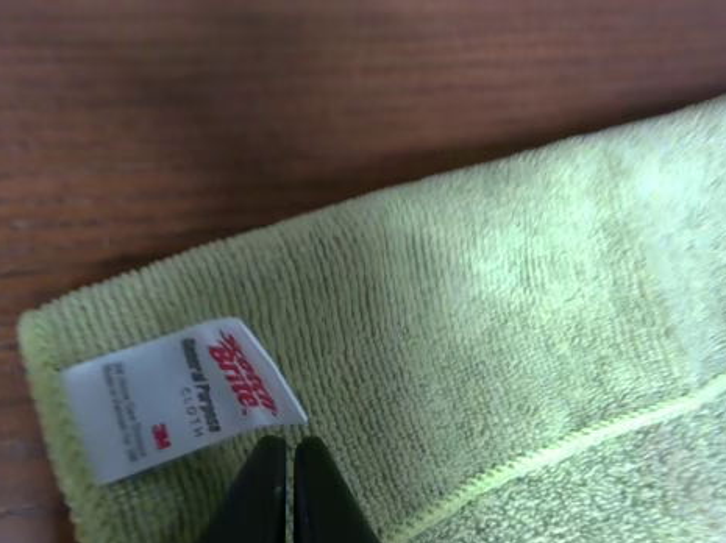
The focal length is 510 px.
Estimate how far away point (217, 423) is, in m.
0.10
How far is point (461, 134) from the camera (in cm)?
15.1
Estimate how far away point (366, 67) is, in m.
0.15
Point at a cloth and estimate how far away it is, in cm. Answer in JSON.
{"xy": [514, 314], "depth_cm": 12.8}
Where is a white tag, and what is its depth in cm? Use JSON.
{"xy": [188, 389], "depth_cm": 10.1}
